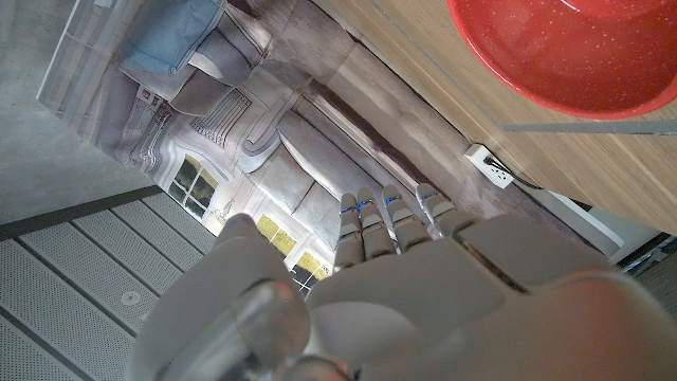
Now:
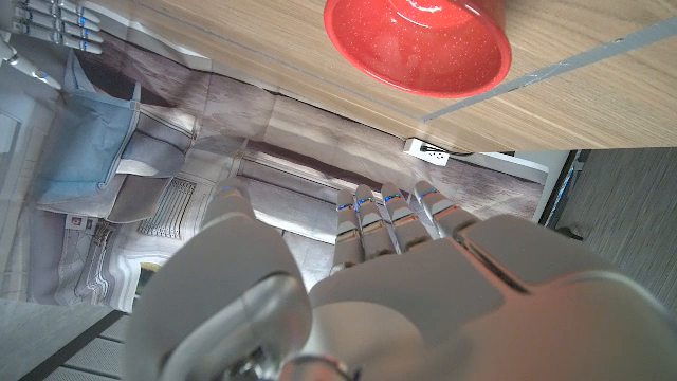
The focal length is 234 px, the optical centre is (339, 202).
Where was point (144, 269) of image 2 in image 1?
[187, 161]
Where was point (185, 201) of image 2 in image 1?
[238, 115]
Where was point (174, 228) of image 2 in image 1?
[221, 135]
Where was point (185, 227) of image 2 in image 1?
[231, 138]
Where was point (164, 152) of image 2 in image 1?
[233, 60]
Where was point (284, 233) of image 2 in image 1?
[313, 185]
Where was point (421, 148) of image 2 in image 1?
[485, 159]
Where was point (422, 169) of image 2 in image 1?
[476, 182]
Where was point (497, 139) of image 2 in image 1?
[582, 185]
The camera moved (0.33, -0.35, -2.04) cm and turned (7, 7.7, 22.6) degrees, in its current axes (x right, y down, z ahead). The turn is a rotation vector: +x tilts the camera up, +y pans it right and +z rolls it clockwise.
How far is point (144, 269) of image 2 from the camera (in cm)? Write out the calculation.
Same point in image 1: (187, 161)
Lens distortion: small
Without the rotation = (187, 161) rotated by (-7, -7.7, -22.6) degrees = (139, 261)
Parallax in y = 261 − 269 = -8 px, too small to triangulate
Depth by eye ≈ 81.0 cm
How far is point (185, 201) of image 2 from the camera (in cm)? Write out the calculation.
Same point in image 1: (238, 115)
Lens distortion: small, but non-square pixels can throw off triangulation
Depth by eye ≈ 74.7 cm
